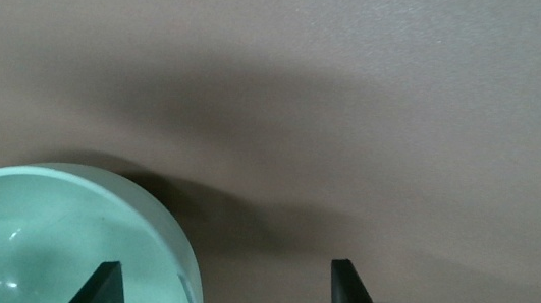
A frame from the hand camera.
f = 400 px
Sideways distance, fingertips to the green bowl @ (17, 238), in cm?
12 cm to the left, approximately.
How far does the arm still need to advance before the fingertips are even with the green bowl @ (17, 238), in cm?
Close to 5 cm.
